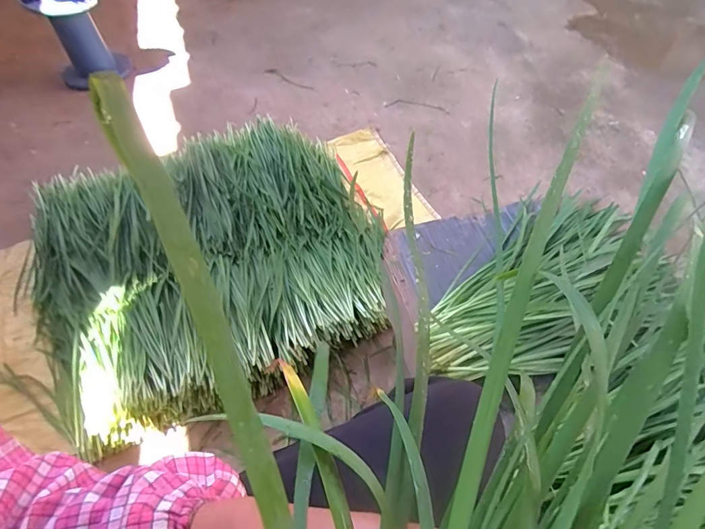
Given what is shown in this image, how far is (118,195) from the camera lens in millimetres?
1046

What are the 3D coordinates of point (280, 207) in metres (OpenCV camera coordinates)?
(-0.173, -0.137, 1.017)

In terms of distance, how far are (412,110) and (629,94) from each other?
2.256 feet

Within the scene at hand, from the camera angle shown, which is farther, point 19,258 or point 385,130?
point 385,130

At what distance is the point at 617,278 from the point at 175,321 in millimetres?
777

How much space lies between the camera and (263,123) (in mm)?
1217

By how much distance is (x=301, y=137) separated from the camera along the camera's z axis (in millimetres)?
1252

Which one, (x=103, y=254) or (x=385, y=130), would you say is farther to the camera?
(x=385, y=130)

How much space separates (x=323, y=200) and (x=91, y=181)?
60.8 cm

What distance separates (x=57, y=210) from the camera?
3.373ft

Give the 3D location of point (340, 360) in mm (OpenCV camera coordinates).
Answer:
(-25, 195, 859)

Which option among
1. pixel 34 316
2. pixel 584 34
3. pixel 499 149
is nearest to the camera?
pixel 34 316

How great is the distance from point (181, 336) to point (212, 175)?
48.5cm

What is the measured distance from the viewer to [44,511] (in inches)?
9.60

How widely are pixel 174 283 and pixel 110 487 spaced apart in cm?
69.2

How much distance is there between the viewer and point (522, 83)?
1525mm

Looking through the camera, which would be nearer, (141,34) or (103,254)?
(103,254)

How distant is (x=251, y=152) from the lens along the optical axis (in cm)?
113.6

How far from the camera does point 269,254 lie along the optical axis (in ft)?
3.047

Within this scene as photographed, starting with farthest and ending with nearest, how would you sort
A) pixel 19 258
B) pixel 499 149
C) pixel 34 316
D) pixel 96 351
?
1. pixel 499 149
2. pixel 19 258
3. pixel 34 316
4. pixel 96 351

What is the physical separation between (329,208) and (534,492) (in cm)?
95.8

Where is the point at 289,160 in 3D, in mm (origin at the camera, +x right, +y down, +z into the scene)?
(-166, -272, 1110)

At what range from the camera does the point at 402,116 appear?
4.462 ft
